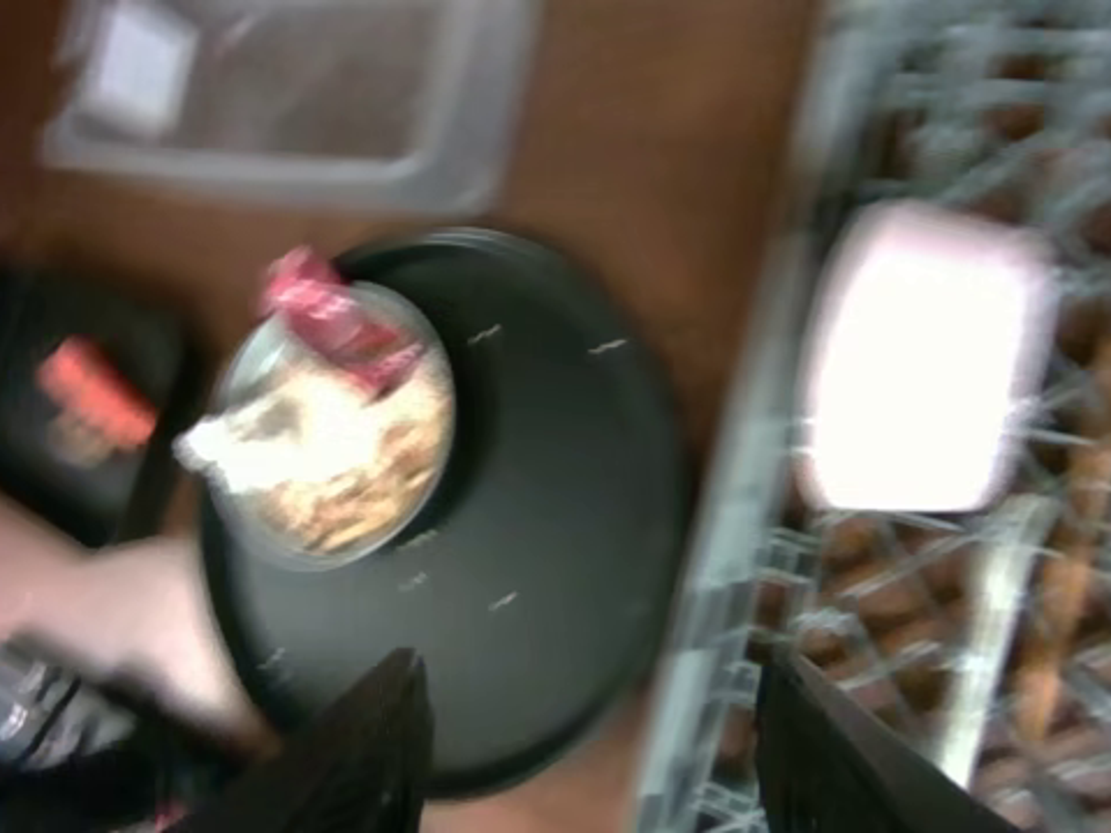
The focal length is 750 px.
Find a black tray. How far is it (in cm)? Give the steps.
Location: (26, 308)
Edge pixels: (25, 506), (101, 289)
Size in pixels = √((101 - 25)² + (506 - 289)²) = 230 px
Physical size ≈ 19.2 cm
Distance = focal length × physical size / size in pixels = 750 × 19.2 / 230 = 62.6 cm
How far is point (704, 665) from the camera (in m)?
0.339
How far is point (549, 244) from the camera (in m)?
0.486
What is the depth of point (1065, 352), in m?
0.367
